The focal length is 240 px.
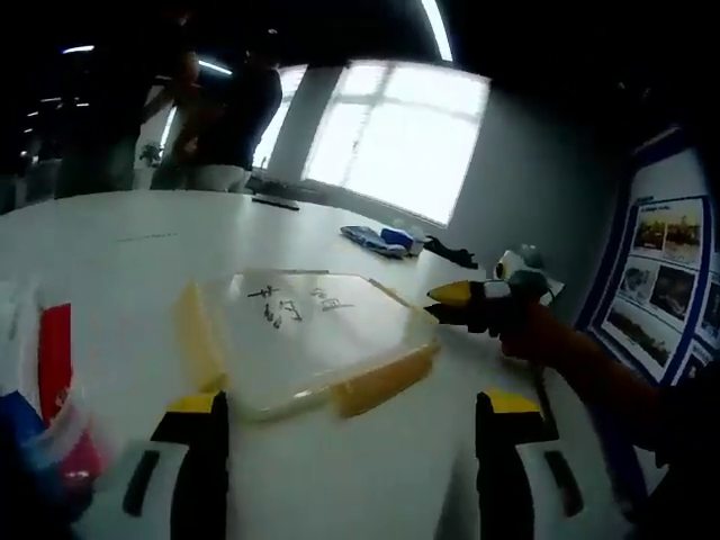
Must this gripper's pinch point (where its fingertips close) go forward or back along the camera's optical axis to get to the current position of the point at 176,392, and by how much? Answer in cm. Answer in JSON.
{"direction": "back", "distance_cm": 2.3}

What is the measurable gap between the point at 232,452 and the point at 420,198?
2383 mm

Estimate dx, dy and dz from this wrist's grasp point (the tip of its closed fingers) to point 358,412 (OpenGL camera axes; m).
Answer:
(0.004, -0.040, -0.027)

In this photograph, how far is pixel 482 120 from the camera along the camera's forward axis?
1.675 m

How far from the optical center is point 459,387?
20.3 centimetres

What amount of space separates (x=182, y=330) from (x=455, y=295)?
29.2 centimetres

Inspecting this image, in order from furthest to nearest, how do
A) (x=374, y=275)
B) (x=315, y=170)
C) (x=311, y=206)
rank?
1. (x=315, y=170)
2. (x=311, y=206)
3. (x=374, y=275)

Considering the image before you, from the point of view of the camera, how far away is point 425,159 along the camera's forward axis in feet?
6.755

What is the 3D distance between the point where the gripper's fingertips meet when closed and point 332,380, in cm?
4.4

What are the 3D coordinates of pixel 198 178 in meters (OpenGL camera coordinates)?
(-0.734, 0.490, -0.846)

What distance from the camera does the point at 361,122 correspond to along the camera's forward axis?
7.506 ft

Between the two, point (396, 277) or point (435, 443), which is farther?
point (396, 277)

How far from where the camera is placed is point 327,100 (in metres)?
2.409

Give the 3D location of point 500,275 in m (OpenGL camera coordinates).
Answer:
(0.218, 0.013, -0.315)

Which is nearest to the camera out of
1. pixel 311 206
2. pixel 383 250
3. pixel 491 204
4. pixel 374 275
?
pixel 374 275

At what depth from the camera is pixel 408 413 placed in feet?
0.517

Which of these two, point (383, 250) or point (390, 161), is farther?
point (390, 161)

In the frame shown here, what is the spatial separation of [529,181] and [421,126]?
120.8cm

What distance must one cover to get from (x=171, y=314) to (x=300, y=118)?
346.9cm

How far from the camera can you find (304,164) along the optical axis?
2737 millimetres

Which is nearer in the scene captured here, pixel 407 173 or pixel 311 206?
pixel 311 206

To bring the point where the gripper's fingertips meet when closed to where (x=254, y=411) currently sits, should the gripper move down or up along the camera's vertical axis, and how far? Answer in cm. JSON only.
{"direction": "down", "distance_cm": 2.5}

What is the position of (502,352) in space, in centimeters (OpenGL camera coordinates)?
(22.4, -10.6, -30.5)

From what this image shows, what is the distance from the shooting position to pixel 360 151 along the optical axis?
2.375 meters

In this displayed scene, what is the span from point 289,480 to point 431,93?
9.444 ft

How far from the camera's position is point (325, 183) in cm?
265.9

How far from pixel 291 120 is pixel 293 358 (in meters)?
3.619
